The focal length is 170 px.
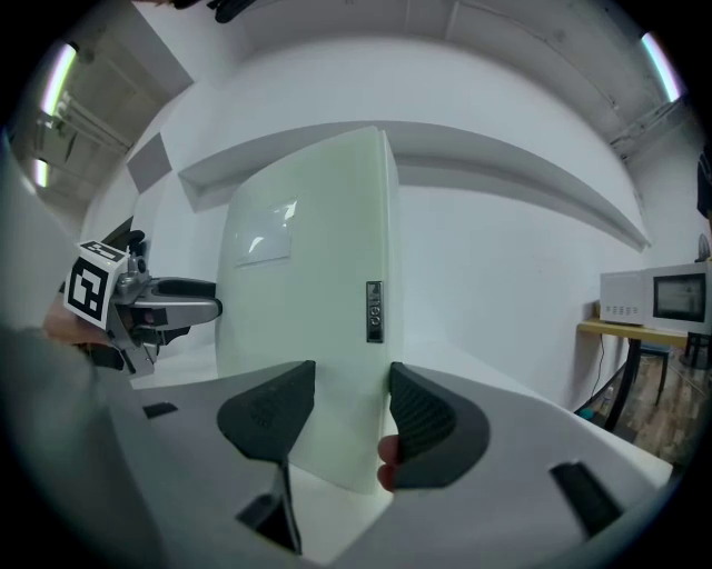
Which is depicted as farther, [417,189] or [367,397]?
[417,189]

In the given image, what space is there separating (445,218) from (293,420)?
0.665 metres

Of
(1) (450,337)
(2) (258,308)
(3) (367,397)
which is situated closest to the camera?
(3) (367,397)

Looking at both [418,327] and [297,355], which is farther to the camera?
[418,327]

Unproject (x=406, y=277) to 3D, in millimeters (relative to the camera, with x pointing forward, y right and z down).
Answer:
(537, 162, -15)

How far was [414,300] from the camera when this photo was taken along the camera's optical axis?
531 mm

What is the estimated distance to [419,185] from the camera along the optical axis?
56.0 centimetres

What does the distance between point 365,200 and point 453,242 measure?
554mm

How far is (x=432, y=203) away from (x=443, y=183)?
0.113m

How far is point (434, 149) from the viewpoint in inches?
20.62

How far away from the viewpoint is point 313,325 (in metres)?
0.106

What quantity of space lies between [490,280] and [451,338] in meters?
0.259

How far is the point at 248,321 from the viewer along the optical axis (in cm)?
12.4

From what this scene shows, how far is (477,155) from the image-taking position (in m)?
0.504

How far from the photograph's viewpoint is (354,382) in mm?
95

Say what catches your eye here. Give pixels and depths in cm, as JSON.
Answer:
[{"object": "box", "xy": [312, 289], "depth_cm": 10.9}]

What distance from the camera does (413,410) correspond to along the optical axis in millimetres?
67

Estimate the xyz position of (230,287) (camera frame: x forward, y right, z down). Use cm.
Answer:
(13.7, -11.9, 0.5)
